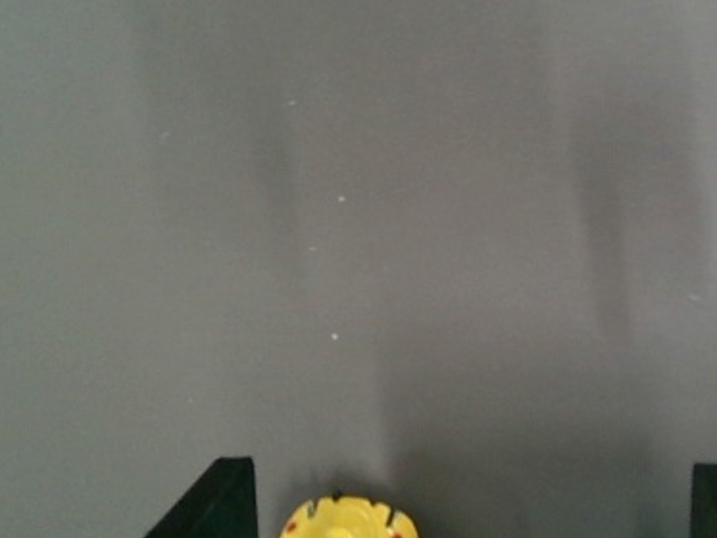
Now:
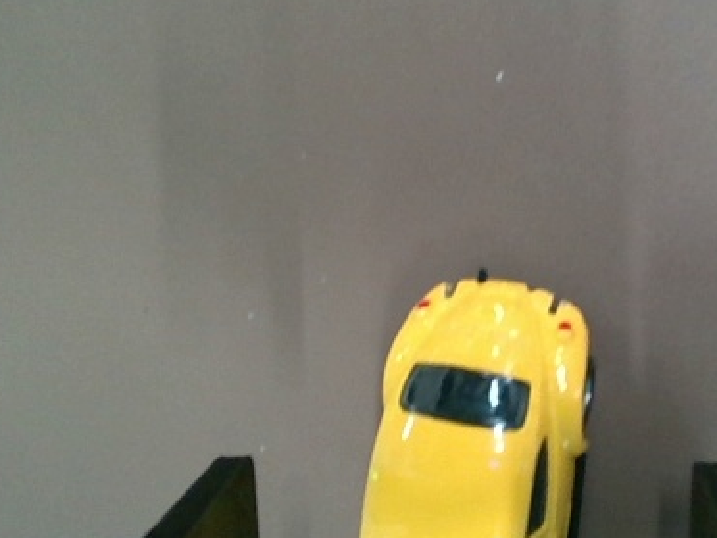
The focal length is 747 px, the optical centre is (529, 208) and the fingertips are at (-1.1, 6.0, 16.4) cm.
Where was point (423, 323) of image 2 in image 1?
out of view
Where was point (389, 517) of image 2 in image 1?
out of view
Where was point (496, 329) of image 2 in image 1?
out of view
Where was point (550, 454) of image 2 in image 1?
out of view
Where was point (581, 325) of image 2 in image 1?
[412, 534]
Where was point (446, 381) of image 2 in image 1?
out of view
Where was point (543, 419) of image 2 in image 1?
out of view
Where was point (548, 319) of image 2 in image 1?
[385, 534]
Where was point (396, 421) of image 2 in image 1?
out of view
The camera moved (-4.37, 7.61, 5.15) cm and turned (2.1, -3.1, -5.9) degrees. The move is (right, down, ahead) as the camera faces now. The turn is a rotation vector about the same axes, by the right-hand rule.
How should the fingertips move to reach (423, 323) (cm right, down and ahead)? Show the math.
In image 1: out of view, so can't triangulate
Estimated depth: about 15.9 cm
Right of the camera = (x - centre x) * depth / focal length = (423 - 529) * 15.9 / 747 = -2.3 cm
Down from the camera = (y - centre y) * depth / focal length = (323 - 208) * 15.9 / 747 = 2.4 cm
From the fingertips = (right, down, depth) - fingertips = (-2.3, 2.4, 15.9) - (-1.1, 6.0, 16.4) = (-1.2, -3.6, -0.5) cm
Between the fingers? no
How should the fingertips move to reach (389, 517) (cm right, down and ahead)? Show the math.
In image 1: out of view, so can't triangulate
Estimated depth: about 14.4 cm
Right of the camera = (x - centre x) * depth / focal length = (389 - 529) * 14.4 / 747 = -2.7 cm
Down from the camera = (y - centre y) * depth / focal length = (517 - 208) * 14.4 / 747 = 6.0 cm
From the fingertips = (right, down, depth) - fingertips = (-2.7, 6.0, 14.4) - (-1.1, 6.0, 16.4) = (-1.6, 0.0, -2.0) cm
Between the fingers? yes
